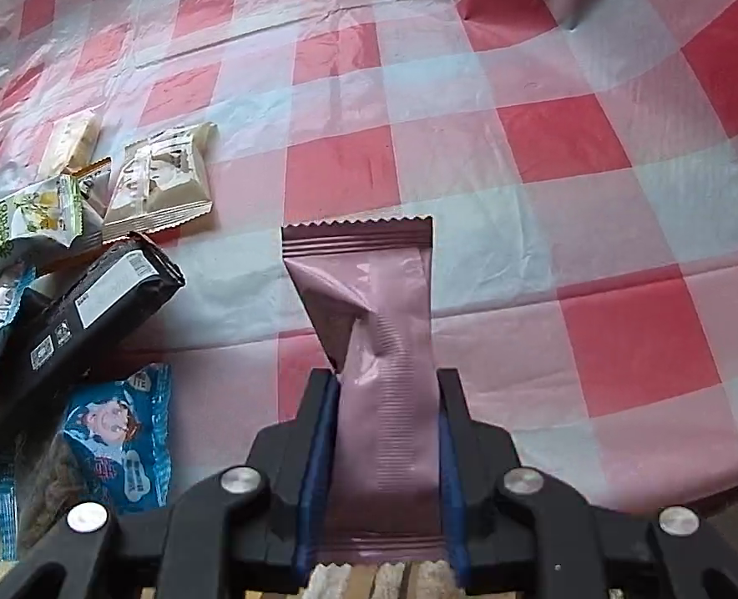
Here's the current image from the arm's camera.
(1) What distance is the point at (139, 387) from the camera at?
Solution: Depth: 19.1 centimeters.
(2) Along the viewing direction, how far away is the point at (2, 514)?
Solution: Somewhere near 15.9 centimeters.
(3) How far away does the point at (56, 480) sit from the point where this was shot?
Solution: Roughly 16.1 centimeters.
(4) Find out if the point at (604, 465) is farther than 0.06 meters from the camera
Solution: yes
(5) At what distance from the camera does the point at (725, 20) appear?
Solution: Maybe 17.6 centimeters.
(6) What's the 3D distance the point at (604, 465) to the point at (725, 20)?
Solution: It's about 21.3 centimeters.
